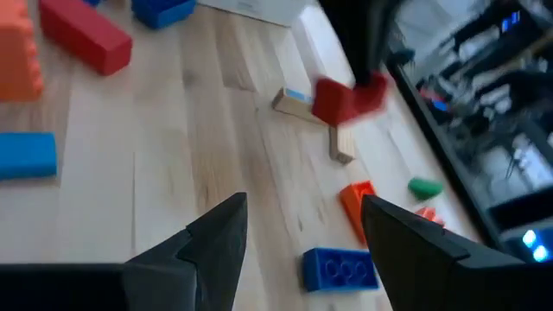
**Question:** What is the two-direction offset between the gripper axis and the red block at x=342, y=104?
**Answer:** right 0.032 metres and up 0.022 metres

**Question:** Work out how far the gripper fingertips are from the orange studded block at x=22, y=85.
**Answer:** 0.209 metres

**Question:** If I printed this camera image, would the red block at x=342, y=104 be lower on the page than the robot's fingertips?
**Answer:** no

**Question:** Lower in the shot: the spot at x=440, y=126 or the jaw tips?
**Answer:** the jaw tips

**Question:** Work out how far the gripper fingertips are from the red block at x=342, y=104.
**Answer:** 0.108 metres

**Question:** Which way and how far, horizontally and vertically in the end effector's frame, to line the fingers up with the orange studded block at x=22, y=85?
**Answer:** left 0.184 metres and up 0.035 metres

